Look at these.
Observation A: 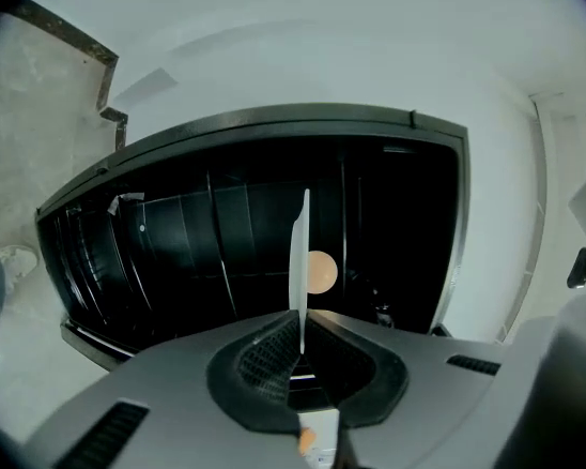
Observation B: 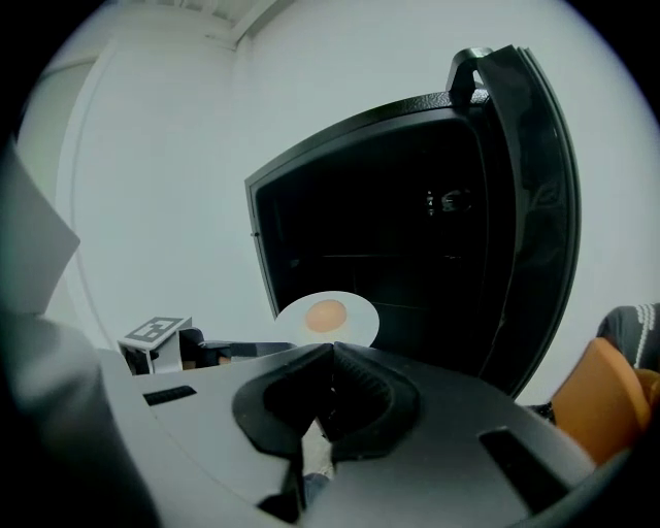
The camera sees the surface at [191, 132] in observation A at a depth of 14 cm.
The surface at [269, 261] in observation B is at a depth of 30 cm.
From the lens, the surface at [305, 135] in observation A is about 15 cm away.
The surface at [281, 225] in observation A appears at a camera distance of 47 cm.
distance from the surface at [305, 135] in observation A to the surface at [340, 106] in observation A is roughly 5 cm
